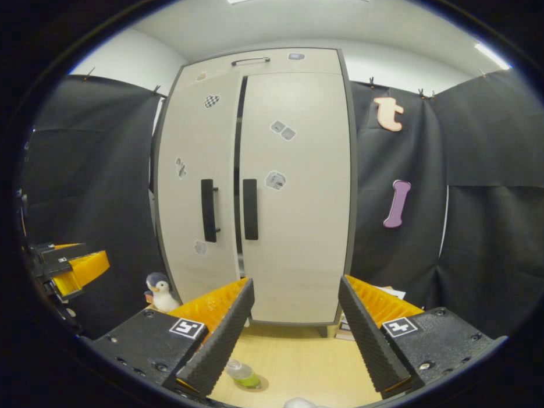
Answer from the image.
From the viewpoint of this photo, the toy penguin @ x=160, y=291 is 22 in away.
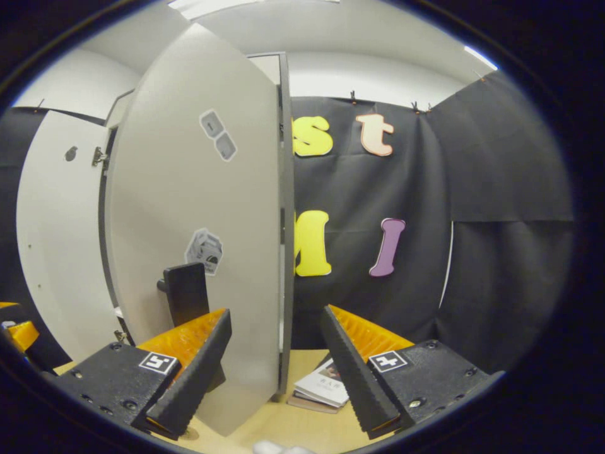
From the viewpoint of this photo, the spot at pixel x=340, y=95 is 33 in away.
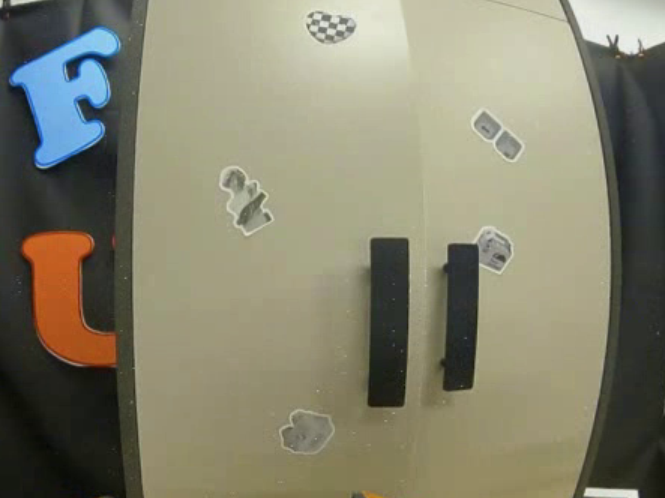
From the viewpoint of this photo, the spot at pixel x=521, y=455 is 17 in away.
